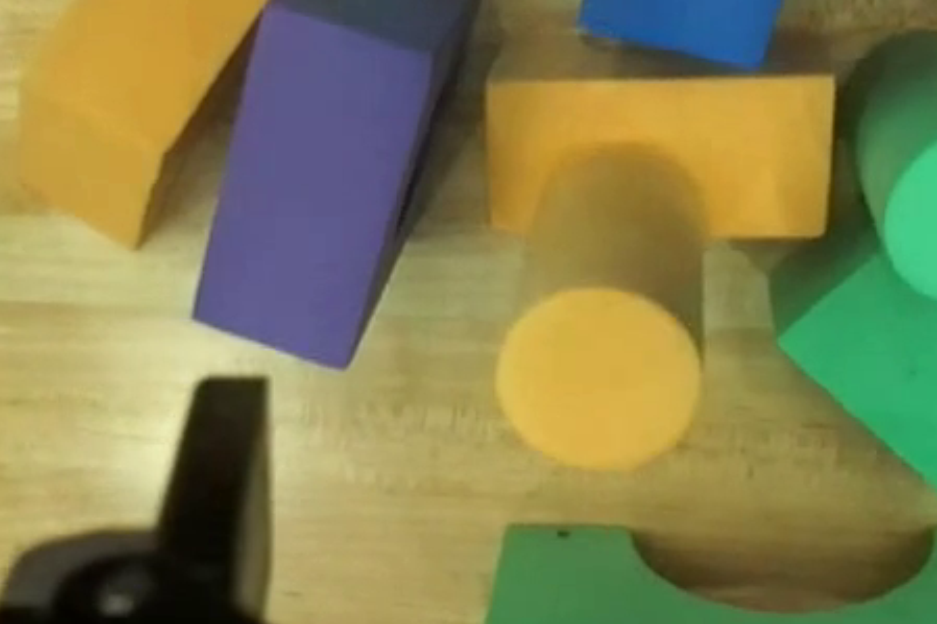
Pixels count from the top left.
Question: From the camera's angle, does the purple block at (368, 19) head right if it's pushed away from the tan cylinder at (599, 374)? Format: JSON
Answer: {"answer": "no"}

Question: If some code reports x(the purple block at (368, 19)) < x(the tan cylinder at (599, 374)) for this photo, which way across the image, right or left, does its x-axis run? Format: JSON
Answer: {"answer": "right"}

Question: If the photo is revealed on screen with a downward wipe, which of the purple block at (368, 19) or the tan cylinder at (599, 374) shows up first? Format: JSON
Answer: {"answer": "the purple block"}

Question: If detections are sorted by top-left-origin y in ascending order, which comes first, the purple block at (368, 19) or the tan cylinder at (599, 374)? Format: JSON
Answer: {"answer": "the purple block"}

